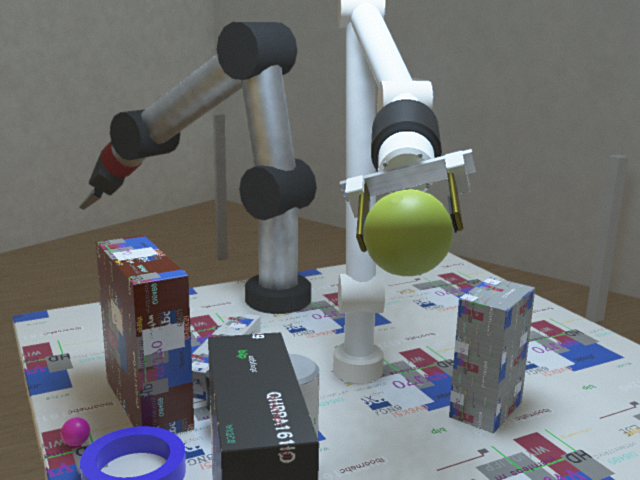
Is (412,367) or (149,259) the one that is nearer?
(149,259)

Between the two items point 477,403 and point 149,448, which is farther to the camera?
point 477,403

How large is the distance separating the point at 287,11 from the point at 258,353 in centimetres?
437.7

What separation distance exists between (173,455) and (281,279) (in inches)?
18.01

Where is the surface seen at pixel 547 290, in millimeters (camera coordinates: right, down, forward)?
(1203, 267, 3725)

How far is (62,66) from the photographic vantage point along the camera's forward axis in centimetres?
420.1

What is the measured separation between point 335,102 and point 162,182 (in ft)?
4.510

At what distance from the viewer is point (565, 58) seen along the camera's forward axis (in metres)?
3.601

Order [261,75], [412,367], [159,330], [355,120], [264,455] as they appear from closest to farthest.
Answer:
[264,455] < [159,330] < [355,120] < [412,367] < [261,75]

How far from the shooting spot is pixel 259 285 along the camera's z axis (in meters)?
1.179

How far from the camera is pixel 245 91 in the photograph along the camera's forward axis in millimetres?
1097

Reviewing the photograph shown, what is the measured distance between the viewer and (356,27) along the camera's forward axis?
899 millimetres

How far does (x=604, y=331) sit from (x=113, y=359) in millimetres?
745

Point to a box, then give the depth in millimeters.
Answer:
(491, 353), 808 millimeters

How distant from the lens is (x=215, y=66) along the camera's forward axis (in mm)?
1119

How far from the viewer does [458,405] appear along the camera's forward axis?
851mm

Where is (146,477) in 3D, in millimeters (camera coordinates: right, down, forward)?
(-173, 237, 703)

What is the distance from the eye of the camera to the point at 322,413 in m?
0.868
